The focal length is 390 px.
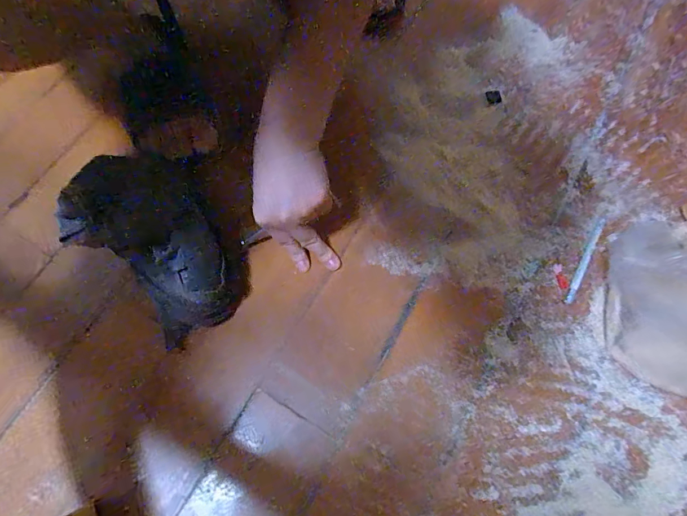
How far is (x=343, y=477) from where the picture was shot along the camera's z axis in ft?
1.12

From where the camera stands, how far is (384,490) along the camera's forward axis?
0.34 metres

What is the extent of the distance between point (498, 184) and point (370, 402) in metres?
0.28

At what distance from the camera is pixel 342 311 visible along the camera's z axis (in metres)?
0.40

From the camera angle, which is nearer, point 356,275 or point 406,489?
point 406,489

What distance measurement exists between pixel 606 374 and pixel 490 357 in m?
0.10

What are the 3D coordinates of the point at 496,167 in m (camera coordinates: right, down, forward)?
(0.178, -0.105, 0.450)

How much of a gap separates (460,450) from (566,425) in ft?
0.32

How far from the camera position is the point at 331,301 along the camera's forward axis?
40.1 cm

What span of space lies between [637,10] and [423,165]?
15.25 inches

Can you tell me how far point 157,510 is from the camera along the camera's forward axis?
344mm

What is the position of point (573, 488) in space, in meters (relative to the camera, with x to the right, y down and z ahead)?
(0.197, 0.196, 0.331)

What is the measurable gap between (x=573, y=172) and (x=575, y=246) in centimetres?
9.2

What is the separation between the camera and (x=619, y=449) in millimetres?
337

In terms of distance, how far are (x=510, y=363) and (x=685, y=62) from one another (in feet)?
1.52

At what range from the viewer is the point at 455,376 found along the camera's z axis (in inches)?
14.40

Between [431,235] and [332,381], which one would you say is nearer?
[332,381]

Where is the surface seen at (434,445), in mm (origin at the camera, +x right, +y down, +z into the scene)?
(81, 167, 346)

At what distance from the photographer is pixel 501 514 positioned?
32.6cm

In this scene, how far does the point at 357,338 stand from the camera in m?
0.39

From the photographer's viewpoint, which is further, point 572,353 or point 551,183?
point 551,183
